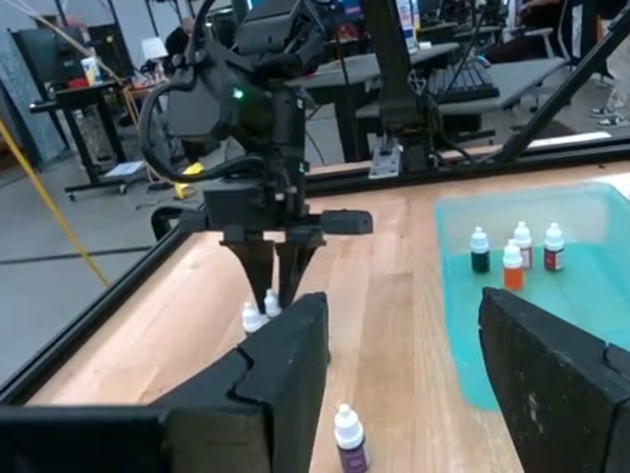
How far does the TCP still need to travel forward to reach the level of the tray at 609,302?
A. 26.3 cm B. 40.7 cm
A

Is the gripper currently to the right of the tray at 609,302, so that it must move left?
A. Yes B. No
B

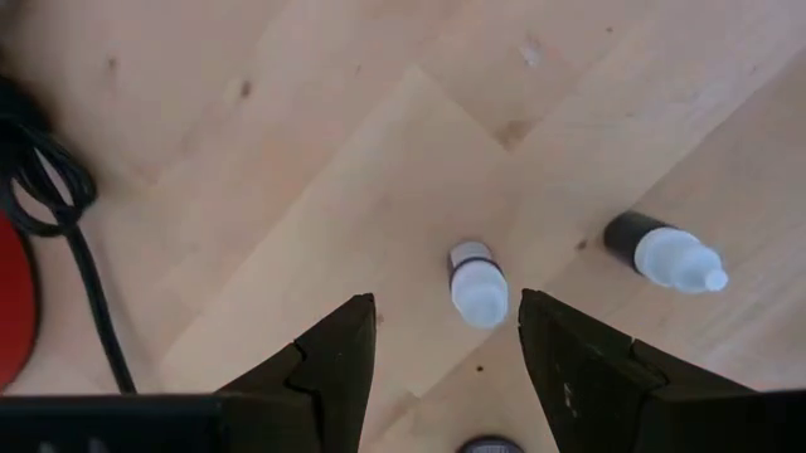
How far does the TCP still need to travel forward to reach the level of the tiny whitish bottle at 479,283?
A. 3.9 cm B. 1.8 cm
B

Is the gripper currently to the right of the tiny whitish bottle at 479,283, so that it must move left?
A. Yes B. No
B

